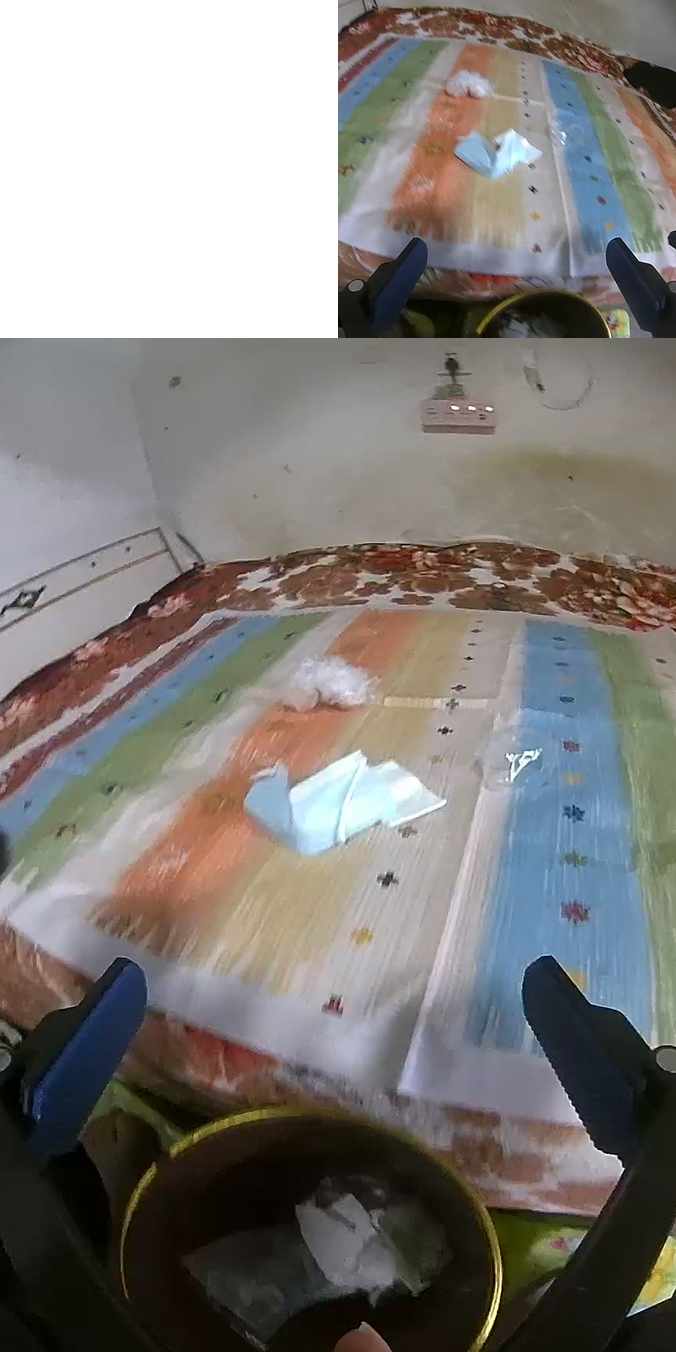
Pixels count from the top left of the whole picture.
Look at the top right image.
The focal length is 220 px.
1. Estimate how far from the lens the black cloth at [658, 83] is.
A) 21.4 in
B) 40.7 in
B
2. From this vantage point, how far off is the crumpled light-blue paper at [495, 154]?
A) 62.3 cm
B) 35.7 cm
B
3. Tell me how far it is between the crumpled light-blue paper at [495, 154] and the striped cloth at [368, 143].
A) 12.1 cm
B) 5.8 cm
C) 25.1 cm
C
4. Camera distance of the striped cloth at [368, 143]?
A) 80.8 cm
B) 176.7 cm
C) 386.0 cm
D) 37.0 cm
D
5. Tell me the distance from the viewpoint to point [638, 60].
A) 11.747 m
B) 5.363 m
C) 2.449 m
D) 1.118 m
D
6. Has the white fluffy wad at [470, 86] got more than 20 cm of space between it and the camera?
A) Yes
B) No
A
